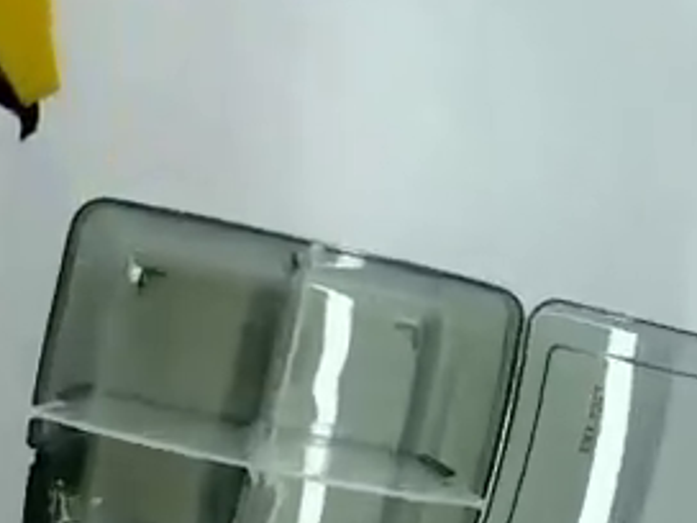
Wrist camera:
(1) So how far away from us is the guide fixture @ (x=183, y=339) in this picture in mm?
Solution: 161 mm
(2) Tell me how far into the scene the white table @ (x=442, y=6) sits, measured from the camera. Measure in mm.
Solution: 202 mm
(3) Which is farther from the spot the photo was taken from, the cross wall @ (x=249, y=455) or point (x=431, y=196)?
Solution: point (x=431, y=196)
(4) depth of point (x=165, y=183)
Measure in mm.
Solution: 168 mm
